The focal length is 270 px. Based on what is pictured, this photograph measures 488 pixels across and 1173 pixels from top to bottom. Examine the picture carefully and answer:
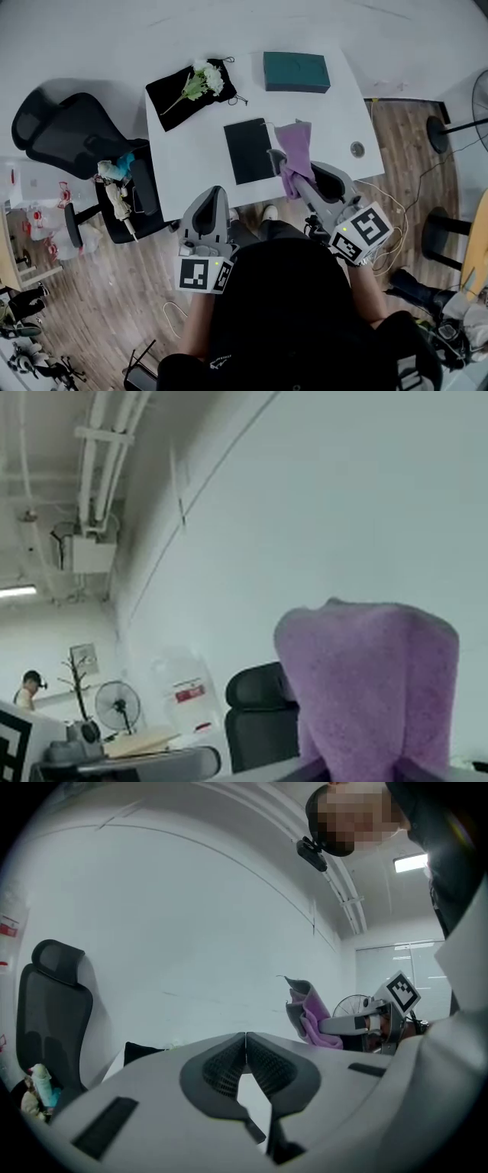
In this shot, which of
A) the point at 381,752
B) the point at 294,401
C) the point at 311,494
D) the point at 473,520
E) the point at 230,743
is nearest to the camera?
the point at 381,752

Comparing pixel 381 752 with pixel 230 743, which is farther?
pixel 230 743

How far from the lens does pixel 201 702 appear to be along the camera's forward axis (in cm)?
169.6

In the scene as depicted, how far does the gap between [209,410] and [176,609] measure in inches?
53.19

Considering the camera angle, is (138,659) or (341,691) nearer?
(341,691)

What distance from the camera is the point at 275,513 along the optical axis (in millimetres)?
1063

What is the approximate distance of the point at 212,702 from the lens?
170.7cm

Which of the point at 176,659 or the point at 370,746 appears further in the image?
the point at 176,659

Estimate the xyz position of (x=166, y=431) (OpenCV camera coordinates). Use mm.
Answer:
(-738, -1301, 2368)

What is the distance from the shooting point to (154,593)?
270.5 cm

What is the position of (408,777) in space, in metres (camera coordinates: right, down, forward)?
(0.051, 0.067, 0.066)

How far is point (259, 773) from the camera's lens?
0.280 feet

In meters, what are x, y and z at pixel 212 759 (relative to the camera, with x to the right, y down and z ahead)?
(-0.035, 0.135, 0.203)

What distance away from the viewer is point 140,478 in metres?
3.014

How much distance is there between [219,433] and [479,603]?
1533mm

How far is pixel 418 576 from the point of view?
554 mm

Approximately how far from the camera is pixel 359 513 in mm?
715

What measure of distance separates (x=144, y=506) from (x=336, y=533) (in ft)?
8.205

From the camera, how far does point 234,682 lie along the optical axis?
1.183 meters

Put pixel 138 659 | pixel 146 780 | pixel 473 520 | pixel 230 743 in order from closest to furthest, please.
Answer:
pixel 146 780 → pixel 473 520 → pixel 230 743 → pixel 138 659

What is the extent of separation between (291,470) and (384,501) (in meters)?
0.435

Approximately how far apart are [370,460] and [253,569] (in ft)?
2.174

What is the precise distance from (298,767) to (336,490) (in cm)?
83.3
